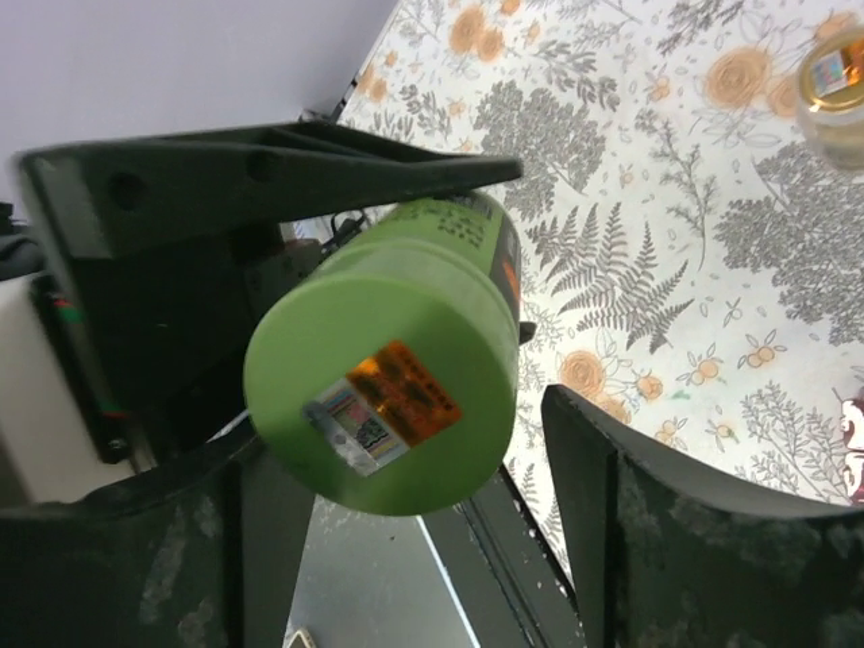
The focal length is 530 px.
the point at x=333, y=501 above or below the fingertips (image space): Below.
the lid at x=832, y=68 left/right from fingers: Right: 18 centimeters.
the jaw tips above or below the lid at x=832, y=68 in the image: Below.
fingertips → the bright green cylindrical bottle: 6 centimeters.
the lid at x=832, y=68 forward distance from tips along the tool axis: 17 centimeters.
